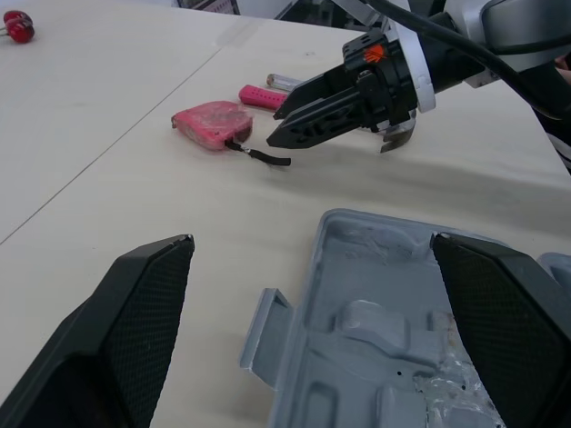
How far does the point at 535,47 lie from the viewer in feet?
0.646

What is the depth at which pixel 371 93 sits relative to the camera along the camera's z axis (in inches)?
8.81

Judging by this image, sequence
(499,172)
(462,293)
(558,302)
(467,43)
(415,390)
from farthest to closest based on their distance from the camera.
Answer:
(499,172) → (467,43) → (415,390) → (462,293) → (558,302)

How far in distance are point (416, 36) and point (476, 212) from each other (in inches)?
5.13

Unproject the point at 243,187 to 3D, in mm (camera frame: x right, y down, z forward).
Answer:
(-32, -19, 264)

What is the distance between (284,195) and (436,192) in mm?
118

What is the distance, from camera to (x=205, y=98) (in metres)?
0.373

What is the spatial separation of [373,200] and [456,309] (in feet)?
0.564

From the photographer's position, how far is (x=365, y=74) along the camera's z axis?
0.722ft

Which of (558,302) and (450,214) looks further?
(450,214)

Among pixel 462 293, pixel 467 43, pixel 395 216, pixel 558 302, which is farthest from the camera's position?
pixel 395 216

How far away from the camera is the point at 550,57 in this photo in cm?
20.1

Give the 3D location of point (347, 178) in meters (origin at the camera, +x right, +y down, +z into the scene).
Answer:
(0.048, -0.027, 0.276)

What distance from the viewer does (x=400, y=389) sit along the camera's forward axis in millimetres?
156

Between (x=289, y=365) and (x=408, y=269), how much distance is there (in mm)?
93

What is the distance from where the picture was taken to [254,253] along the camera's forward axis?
8.53 inches

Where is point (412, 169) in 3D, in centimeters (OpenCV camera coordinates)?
(10.4, -3.7, 29.3)

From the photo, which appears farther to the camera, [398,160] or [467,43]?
[398,160]

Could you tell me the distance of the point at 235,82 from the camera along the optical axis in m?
0.406

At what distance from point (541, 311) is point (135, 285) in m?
0.074

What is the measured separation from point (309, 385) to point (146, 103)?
0.318 meters

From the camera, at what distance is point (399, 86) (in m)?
0.220
